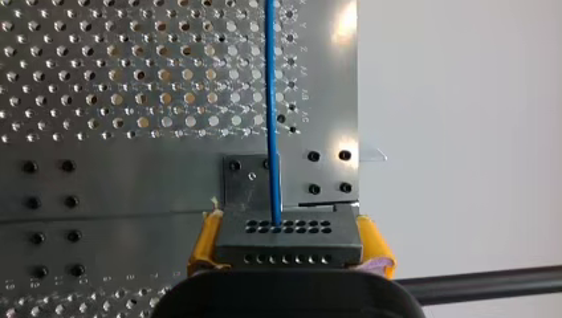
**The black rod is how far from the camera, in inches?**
It's roughly 17.1 inches from the lens.

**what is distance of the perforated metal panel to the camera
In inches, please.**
Roughly 13.5 inches.

